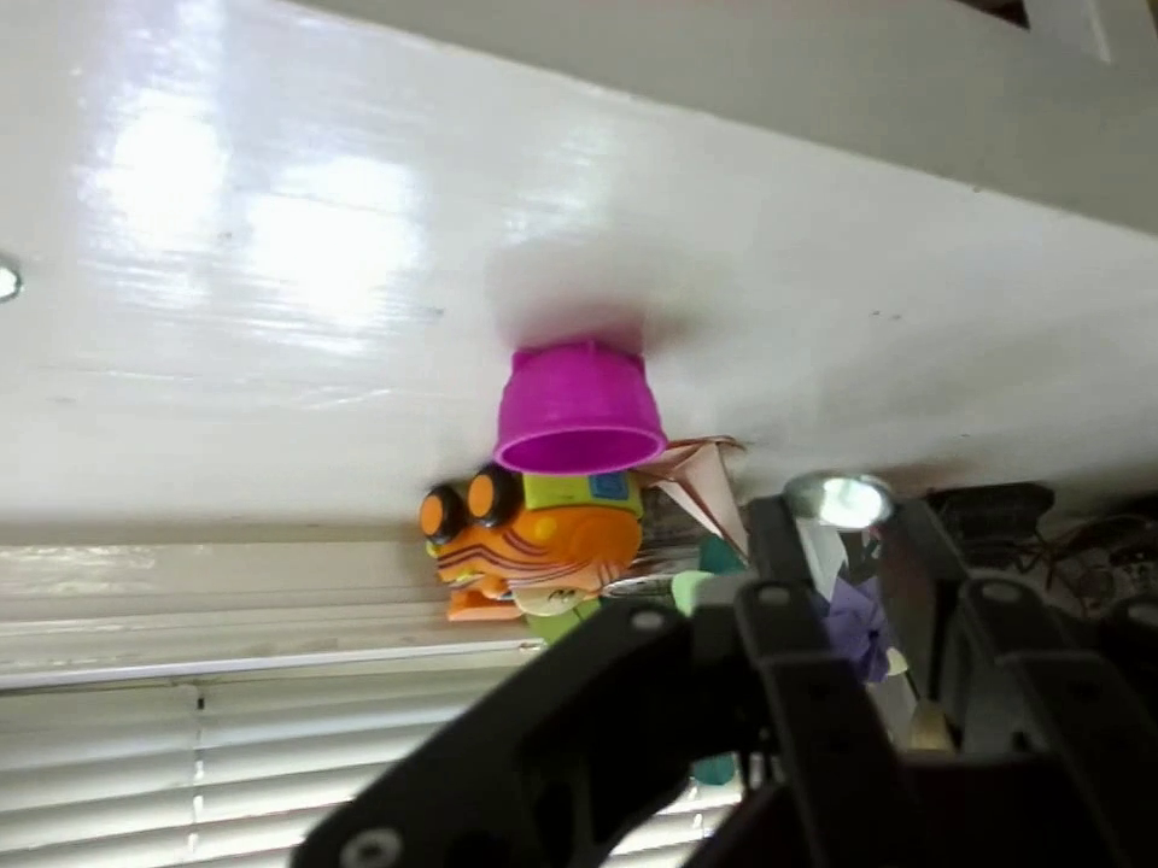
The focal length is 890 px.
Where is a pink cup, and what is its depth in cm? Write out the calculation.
Pixel: (579, 399)
Edges: (500, 411), (655, 405)
Span in the image = √((655 - 500)² + (411 - 405)²) = 155 px
Real span ≈ 5.1 cm
Depth = focal length × real span / span in the image = 890 × 5.1 / 155 = 29.3 cm
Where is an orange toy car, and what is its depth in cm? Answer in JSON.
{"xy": [561, 544], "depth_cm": 41.9}
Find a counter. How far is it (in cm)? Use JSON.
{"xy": [205, 399], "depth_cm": 31.0}
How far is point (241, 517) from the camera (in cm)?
47.0
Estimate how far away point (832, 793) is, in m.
0.08
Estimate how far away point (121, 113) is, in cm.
16.9
